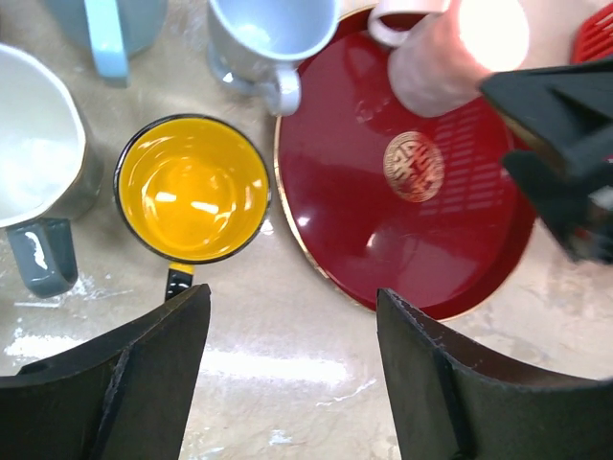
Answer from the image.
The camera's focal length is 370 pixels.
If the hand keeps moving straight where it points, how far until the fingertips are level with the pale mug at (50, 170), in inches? 5.0 in
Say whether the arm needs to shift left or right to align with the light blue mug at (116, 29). left
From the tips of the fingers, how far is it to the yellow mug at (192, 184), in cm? 16.6 cm
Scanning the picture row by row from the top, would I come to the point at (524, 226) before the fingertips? yes
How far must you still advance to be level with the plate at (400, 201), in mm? 186 mm
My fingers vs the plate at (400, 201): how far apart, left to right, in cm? right by 9.6 cm
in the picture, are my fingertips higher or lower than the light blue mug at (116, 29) lower
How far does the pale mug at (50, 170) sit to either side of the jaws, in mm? left by 175 mm
